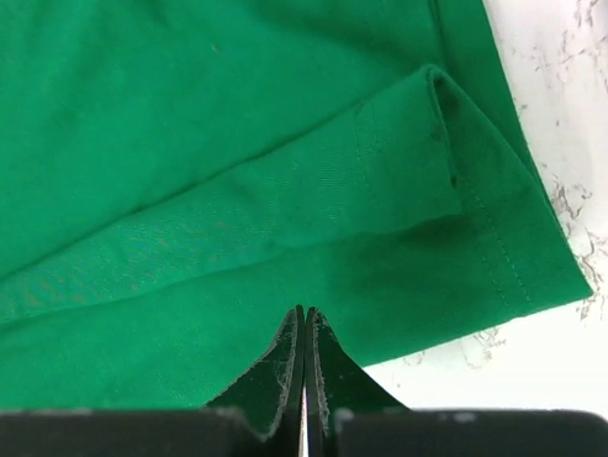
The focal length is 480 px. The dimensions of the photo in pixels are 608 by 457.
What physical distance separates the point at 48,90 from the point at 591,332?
0.211 m

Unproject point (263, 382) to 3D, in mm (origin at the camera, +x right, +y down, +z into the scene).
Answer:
(-8, 29, 89)

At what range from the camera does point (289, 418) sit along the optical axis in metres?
0.071

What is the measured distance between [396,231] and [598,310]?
0.069 m

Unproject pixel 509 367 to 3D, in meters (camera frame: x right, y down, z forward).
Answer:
(0.071, 0.048, 0.162)

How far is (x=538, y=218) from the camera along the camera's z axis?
0.143m

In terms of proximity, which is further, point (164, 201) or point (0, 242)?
point (0, 242)

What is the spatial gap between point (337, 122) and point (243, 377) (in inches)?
3.60

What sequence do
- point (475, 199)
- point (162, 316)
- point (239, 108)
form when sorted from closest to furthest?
point (475, 199) < point (239, 108) < point (162, 316)

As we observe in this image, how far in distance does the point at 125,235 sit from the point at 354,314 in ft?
0.301

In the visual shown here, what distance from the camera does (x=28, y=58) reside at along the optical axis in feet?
0.604

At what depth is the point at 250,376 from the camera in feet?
0.307

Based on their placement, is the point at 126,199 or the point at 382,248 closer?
the point at 382,248

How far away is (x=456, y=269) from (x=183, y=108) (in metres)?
0.110

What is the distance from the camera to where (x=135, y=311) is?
0.647 feet

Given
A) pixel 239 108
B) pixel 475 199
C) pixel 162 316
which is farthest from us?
pixel 162 316

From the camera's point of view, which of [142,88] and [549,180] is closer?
[549,180]

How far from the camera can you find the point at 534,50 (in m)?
0.144

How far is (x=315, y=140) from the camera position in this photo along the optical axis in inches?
6.21

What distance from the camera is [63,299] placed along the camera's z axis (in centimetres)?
19.4

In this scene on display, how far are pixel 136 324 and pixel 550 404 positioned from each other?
0.160 meters

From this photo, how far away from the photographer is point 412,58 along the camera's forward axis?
0.495ft

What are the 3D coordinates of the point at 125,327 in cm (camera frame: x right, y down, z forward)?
(-7.5, 4.2, 20.0)
